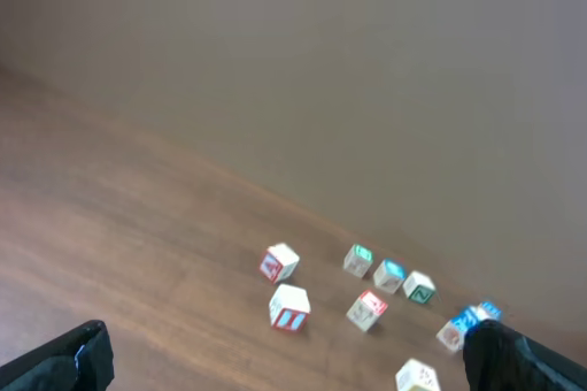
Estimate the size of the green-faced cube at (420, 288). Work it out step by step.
True size ≈ 4.3 cm
Endpoints: (408, 276), (430, 298)
Size in the image = √((430 - 408)² + (298 - 276)²) = 31 px
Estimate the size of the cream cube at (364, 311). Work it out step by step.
True size ≈ 4.0 cm
Endpoints: (355, 323), (377, 297)
Size in the image = √((377 - 355)² + (323 - 297)²) = 34 px
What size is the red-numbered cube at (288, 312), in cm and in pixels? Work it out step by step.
True size ≈ 4.4 cm
Endpoints: (284, 330), (295, 286)
Size in the image = √((295 - 284)² + (330 - 286)²) = 45 px
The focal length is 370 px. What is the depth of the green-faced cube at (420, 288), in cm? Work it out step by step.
Distance = focal length × true size / size in the image = 370 × 4.3 / 31 = 51.3 cm
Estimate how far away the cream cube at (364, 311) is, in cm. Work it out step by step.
Distance = focal length × true size / size in the image = 370 × 4.0 / 34 = 43.5 cm
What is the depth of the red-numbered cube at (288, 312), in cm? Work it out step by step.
Distance = focal length × true size / size in the image = 370 × 4.4 / 45 = 36.2 cm
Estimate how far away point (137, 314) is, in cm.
30.6
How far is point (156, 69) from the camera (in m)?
0.580
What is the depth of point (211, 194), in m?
0.535
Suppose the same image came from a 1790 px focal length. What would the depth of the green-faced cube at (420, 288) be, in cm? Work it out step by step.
Distance = focal length × true size / size in the image = 1790 × 4.3 / 31 = 248.3 cm
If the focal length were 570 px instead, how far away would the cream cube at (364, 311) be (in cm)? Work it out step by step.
Distance = focal length × true size / size in the image = 570 × 4.0 / 34 = 67.1 cm
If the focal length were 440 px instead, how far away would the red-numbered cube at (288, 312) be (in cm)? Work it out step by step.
Distance = focal length × true size / size in the image = 440 × 4.4 / 45 = 43.0 cm
